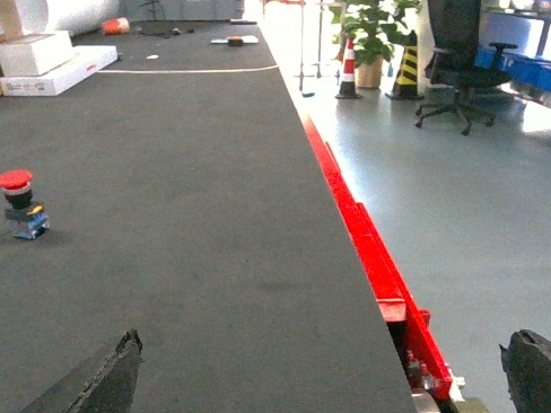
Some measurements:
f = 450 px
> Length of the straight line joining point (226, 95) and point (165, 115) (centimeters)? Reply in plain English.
The estimated distance from point (165, 115) to point (226, 95) is 21.8 cm.
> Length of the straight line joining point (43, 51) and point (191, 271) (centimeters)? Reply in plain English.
The estimated distance from point (191, 271) to point (43, 51) is 100.5 cm.
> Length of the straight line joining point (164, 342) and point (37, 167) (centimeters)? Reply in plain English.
The estimated distance from point (37, 167) to point (164, 342) is 51.2 cm.
